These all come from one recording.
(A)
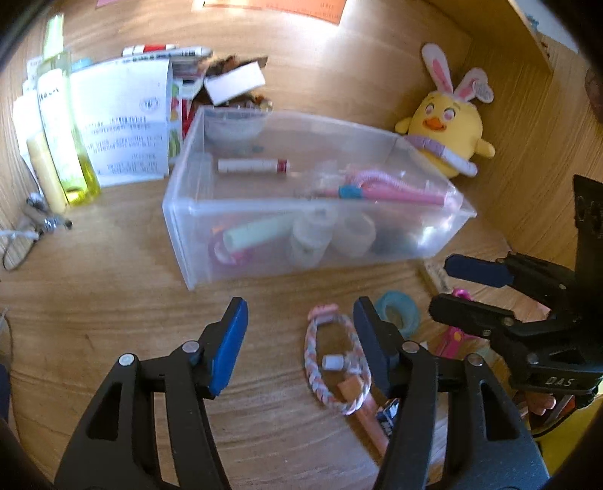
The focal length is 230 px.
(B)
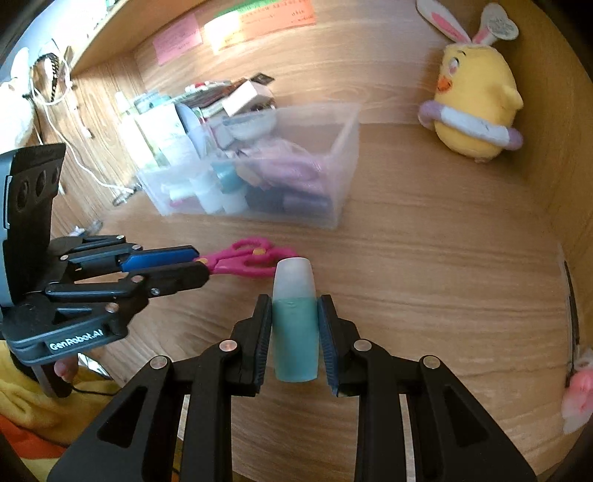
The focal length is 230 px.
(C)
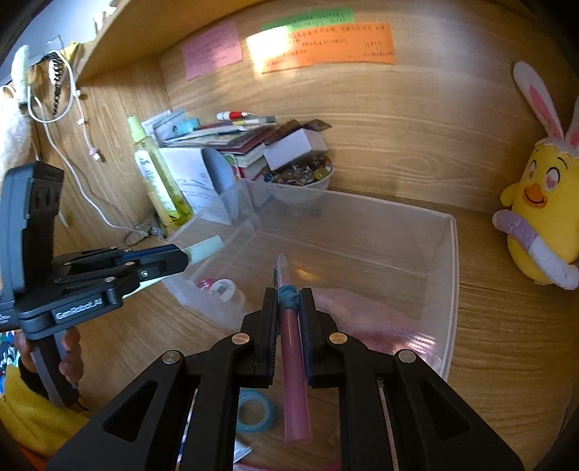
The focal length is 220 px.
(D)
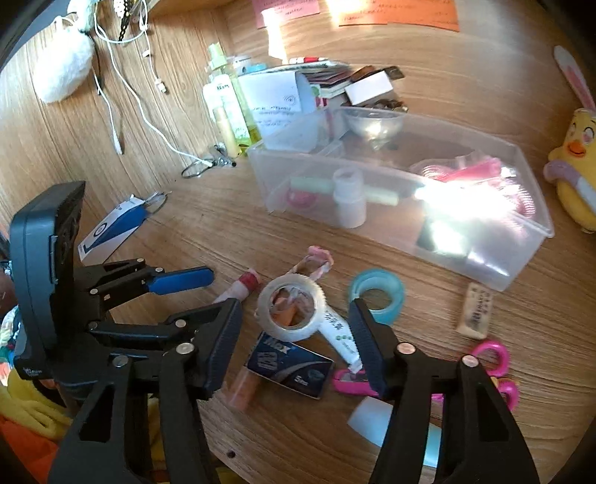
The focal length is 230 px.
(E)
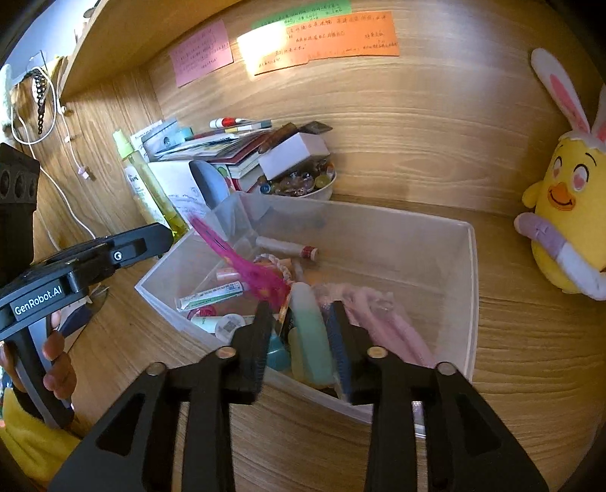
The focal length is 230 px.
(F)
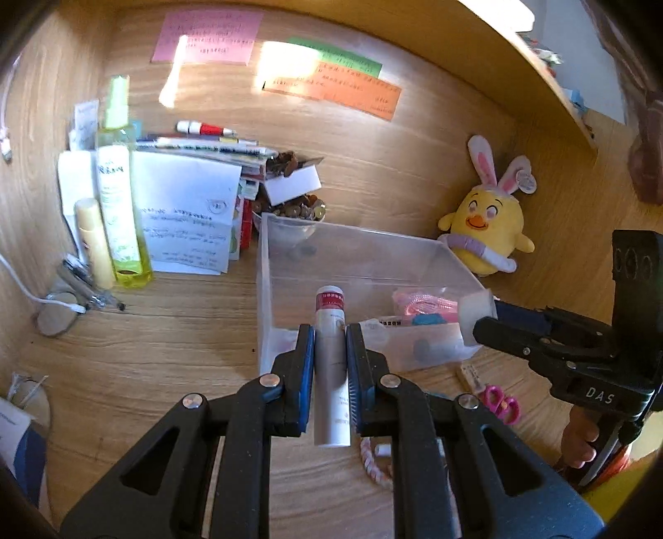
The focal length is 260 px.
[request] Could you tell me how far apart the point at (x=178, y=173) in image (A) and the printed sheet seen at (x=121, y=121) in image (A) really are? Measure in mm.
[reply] 141
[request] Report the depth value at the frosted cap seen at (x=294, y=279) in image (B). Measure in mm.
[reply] 125
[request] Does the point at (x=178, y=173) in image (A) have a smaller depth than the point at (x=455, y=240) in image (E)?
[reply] Yes.
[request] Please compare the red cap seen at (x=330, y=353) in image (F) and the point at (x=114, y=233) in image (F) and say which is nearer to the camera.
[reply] red cap seen at (x=330, y=353) in image (F)
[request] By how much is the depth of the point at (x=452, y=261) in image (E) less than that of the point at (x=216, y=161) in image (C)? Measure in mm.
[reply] 100
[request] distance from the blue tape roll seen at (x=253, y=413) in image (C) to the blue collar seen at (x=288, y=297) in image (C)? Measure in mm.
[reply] 117
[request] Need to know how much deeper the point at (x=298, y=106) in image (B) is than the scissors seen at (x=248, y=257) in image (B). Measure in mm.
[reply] 99
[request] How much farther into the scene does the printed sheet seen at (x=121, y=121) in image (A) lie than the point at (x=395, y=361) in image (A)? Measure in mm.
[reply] 81
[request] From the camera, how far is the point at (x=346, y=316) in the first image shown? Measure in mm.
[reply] 154
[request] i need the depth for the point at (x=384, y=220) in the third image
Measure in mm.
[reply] 209
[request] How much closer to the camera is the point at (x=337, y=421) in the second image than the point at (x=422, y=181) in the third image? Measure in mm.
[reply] 192
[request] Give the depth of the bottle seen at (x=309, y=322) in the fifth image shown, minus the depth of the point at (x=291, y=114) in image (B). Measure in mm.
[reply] -161
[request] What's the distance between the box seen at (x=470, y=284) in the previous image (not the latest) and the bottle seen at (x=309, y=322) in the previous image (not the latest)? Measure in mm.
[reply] 106
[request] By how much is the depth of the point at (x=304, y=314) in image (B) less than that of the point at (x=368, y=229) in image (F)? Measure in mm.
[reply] 193
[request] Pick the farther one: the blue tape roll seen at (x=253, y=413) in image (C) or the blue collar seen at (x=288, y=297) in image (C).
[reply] blue tape roll
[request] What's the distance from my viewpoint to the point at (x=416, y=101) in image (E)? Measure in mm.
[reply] 216
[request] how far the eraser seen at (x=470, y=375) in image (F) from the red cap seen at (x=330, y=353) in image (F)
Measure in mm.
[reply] 216
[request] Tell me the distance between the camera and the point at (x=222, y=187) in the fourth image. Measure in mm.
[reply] 322
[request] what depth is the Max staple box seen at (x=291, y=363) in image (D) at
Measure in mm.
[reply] 122
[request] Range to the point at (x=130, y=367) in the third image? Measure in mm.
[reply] 179
